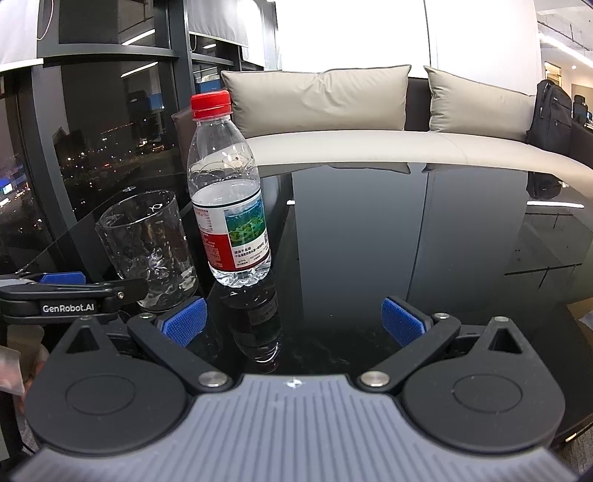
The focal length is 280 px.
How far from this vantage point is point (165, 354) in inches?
2.53

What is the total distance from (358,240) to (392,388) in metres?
0.339

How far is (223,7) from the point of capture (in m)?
2.418

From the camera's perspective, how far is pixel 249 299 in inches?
10.54

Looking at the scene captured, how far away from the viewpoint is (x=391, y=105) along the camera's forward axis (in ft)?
4.491

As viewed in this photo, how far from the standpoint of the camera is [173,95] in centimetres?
213.3

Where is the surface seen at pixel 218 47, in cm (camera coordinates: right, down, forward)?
(-94.2, -228.0, 266.8)

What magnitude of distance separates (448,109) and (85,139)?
2232 millimetres

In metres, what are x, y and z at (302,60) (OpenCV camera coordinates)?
(0.043, -1.197, 1.613)

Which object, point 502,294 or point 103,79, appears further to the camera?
point 103,79

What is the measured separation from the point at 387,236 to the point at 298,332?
0.701ft

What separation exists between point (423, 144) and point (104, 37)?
2.072 meters

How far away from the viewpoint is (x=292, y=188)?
0.603 m

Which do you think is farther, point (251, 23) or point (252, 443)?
point (251, 23)

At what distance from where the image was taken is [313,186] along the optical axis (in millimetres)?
607

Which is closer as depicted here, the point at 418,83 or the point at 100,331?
the point at 100,331

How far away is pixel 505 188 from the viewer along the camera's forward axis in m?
0.544
